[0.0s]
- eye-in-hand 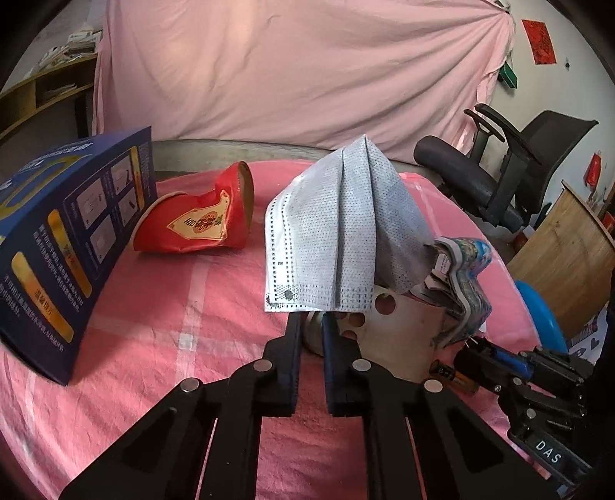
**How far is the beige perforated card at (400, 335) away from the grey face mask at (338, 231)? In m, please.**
0.065

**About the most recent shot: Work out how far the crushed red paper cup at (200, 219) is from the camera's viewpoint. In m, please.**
0.128

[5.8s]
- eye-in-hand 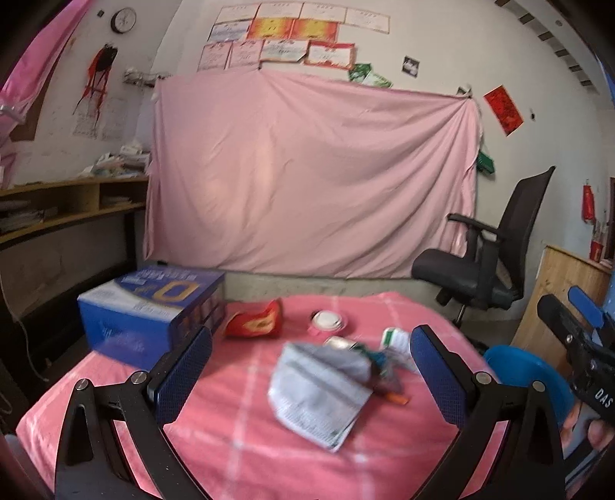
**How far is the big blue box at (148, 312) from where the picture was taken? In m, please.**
0.183

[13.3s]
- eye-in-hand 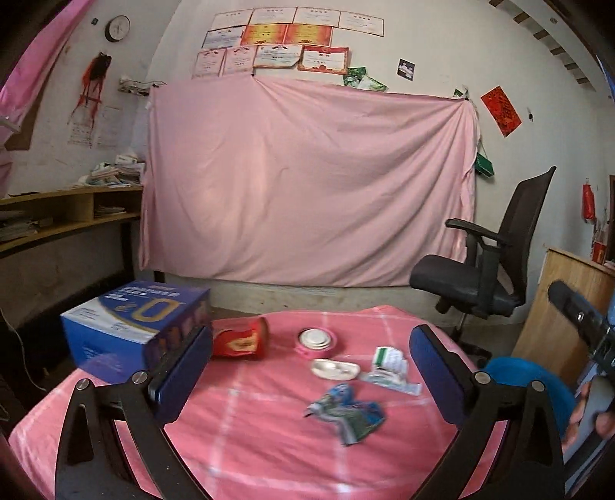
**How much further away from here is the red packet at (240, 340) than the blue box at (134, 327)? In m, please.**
0.100

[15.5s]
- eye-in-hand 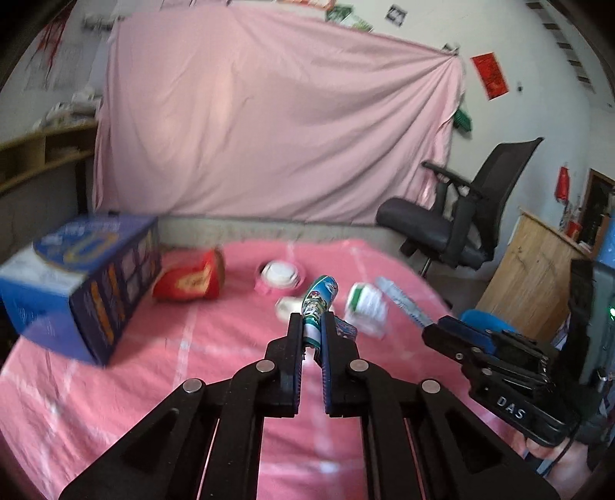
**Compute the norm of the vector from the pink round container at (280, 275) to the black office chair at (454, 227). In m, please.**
0.564

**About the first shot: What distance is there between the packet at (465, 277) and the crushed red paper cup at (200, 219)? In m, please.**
0.157

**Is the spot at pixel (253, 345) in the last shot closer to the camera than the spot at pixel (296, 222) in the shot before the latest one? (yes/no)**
yes

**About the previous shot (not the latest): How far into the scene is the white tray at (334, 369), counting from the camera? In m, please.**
0.263

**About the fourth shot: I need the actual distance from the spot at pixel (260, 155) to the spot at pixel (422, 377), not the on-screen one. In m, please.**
1.067

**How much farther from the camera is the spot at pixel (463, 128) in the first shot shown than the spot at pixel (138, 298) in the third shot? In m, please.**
0.603

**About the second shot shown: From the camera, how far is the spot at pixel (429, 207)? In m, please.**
1.132

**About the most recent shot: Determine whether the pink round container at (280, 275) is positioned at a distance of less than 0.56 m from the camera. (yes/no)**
yes

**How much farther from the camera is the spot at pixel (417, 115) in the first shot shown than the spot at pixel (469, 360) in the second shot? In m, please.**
0.584

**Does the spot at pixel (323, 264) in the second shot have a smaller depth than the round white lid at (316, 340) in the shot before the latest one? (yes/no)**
no

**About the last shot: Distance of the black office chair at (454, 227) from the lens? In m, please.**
0.585

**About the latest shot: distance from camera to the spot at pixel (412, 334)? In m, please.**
0.244

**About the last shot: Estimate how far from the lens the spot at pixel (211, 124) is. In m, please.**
0.888

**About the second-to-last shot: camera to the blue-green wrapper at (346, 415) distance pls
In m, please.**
0.179

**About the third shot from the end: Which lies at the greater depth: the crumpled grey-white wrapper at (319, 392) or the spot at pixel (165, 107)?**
spot at pixel (165, 107)

